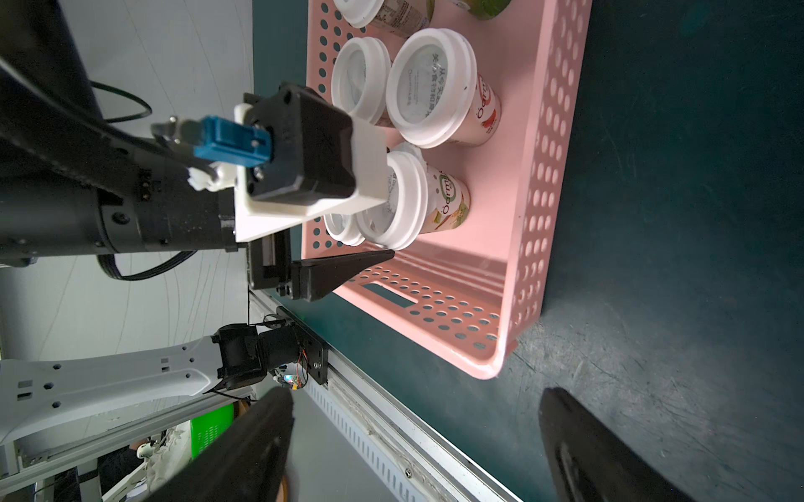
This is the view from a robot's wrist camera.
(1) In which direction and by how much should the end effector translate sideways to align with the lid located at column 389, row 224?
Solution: left: 0.7 inches
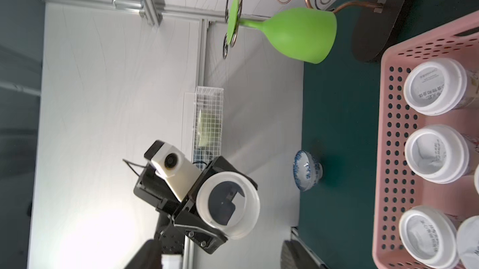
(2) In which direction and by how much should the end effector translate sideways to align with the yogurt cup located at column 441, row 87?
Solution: right: 11.1 inches
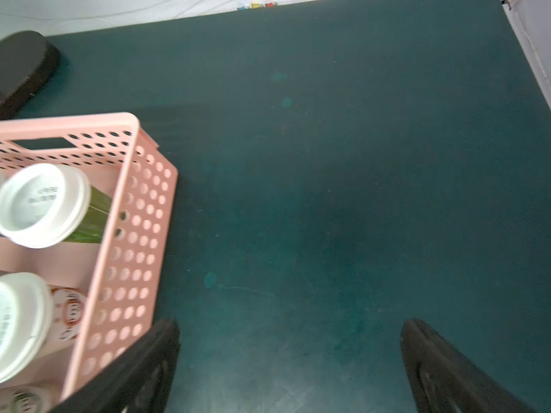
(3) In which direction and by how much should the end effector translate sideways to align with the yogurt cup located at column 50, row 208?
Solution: left: 8.5 inches
